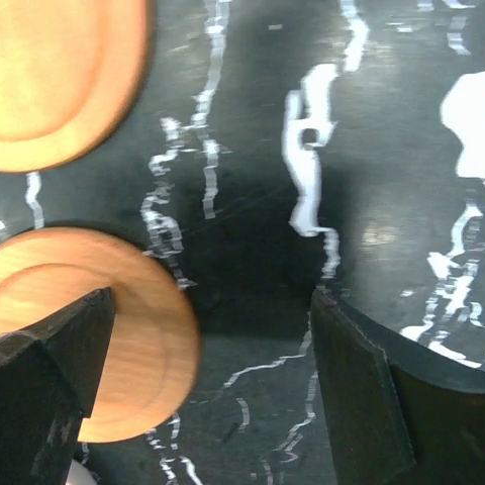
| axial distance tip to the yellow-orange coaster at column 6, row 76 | 3.8 cm |
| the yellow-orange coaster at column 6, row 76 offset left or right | left: 5.8 cm |
